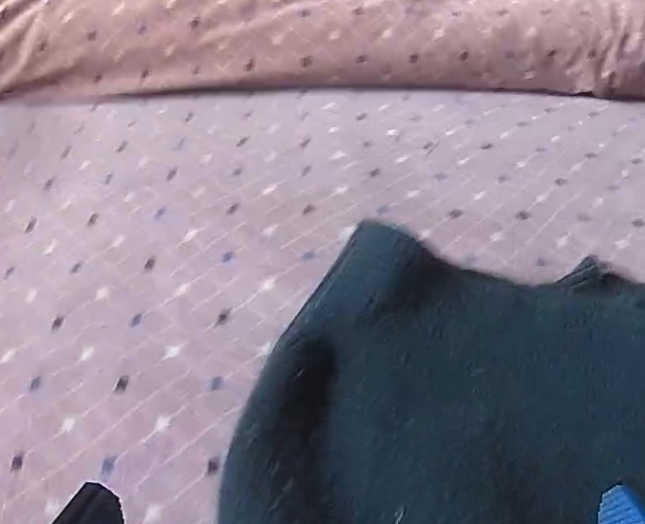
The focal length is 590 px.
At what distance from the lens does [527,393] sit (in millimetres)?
250

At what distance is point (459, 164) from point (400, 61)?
0.490ft

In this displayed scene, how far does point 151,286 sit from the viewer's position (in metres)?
0.35

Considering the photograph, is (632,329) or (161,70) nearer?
(632,329)

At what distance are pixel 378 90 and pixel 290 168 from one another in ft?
0.58

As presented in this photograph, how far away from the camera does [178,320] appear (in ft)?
1.08

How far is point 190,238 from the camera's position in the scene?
0.38 meters

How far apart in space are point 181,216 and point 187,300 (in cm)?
8.3

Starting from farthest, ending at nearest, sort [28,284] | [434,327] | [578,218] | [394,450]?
[578,218] → [28,284] → [434,327] → [394,450]

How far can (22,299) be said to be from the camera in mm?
340

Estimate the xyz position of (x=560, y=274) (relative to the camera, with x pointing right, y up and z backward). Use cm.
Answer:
(15.9, -0.6, -37.0)

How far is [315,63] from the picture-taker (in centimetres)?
54.2

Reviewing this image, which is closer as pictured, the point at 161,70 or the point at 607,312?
the point at 607,312

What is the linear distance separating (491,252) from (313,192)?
5.29 inches

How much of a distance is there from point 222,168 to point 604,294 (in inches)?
11.46

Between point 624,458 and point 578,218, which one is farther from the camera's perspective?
point 578,218

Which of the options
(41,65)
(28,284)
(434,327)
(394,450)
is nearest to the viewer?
(394,450)

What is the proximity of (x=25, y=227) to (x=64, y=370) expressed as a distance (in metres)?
0.15

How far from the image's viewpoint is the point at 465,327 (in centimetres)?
26.4

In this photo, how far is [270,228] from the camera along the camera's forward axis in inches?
15.39

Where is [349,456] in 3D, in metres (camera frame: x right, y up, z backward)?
(0.010, -0.076, -0.222)

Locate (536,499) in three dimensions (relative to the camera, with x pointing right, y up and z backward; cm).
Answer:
(8.7, -9.6, -21.3)

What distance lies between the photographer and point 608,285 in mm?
350
